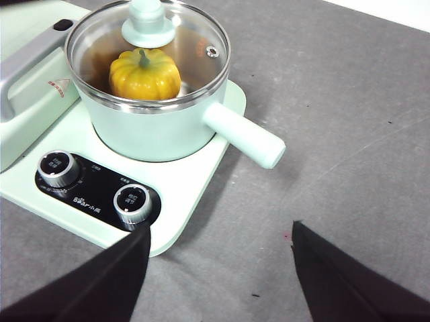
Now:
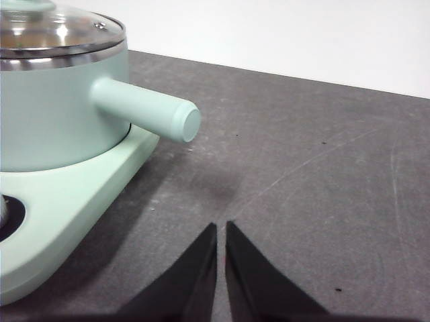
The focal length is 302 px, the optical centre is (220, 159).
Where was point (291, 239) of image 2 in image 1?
[337, 224]
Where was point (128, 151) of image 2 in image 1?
[221, 148]
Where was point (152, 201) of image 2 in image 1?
[233, 176]
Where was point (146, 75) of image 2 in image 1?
[226, 11]
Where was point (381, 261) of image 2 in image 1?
[402, 252]
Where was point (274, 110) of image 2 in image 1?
[350, 72]
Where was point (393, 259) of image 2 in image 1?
[412, 252]
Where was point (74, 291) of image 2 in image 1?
[186, 243]
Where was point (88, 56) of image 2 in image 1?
[205, 94]
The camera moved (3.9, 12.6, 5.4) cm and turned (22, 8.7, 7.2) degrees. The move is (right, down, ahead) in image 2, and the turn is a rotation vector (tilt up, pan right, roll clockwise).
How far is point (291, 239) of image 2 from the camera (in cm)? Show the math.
In image 1: (337, 224)
Lens distortion: small
Corrected for the turn = (337, 224) rotated by (-22, -8.7, -7.2) degrees = (317, 341)
Disparity in y = 341 - 239 = 102 px
Pixels from centre = 341 - 159 = 182 px
Depth = (focal length × move down - pixels from centre × move ahead) / disparity = (302 × 12.6 - 182 × 5.4) / 102 = (3805.2 - 982.8) / 102 = 2822.4 / 102 = 27.7 cm
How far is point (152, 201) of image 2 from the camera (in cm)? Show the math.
In image 1: (233, 176)
Lens distortion: small
Corrected for the turn = (233, 176) rotated by (-22, -8.7, -7.2) degrees = (196, 303)
Disparity in y = 303 - 201 = 102 px
Pixels from centre = 303 - 159 = 144 px
Depth = (focal length × move down - pixels from centre × move ahead) / disparity = (302 × 12.6 - 144 × 5.4) / 102 = (3805.2 - 777.6) / 102 = 3027.6 / 102 = 29.7 cm
